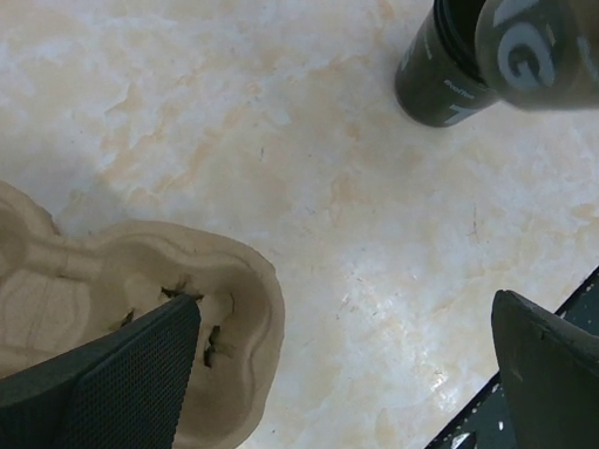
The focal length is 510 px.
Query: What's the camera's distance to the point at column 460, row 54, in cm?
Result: 29.5 cm from the camera.
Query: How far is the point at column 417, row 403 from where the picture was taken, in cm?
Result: That's 34.3 cm.
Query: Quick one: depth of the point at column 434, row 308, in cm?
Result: Around 36.2 cm.
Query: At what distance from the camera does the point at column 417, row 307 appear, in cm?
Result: 35.9 cm.
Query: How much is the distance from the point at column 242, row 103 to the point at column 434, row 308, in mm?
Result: Somewhere around 201 mm.
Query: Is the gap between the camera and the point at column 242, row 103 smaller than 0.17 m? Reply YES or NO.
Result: NO
